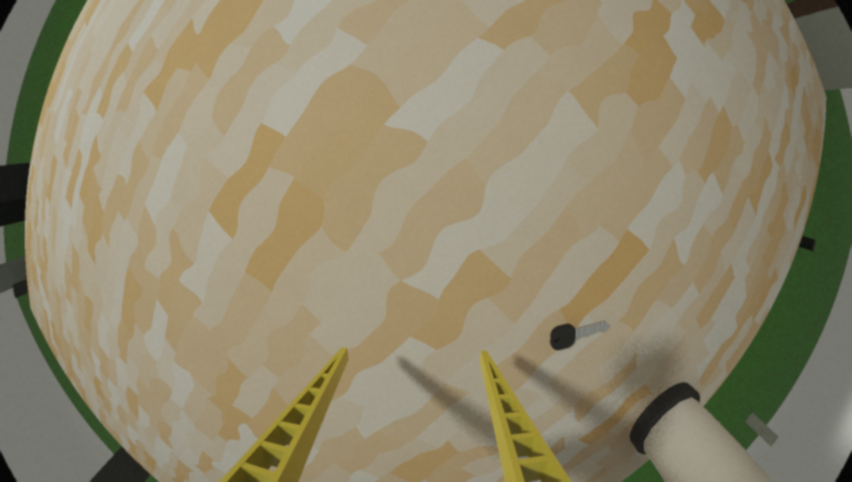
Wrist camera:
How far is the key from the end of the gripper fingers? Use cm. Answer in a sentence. From the fingertips, the distance to the key comes to 11.2 cm.
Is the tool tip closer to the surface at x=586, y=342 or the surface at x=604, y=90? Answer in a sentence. From the fingertips, the nearer of the surface at x=586, y=342 and the surface at x=604, y=90 is the surface at x=586, y=342.
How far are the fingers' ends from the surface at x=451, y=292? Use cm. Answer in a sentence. The surface at x=451, y=292 sits 4.6 cm from the gripper's fingertips.
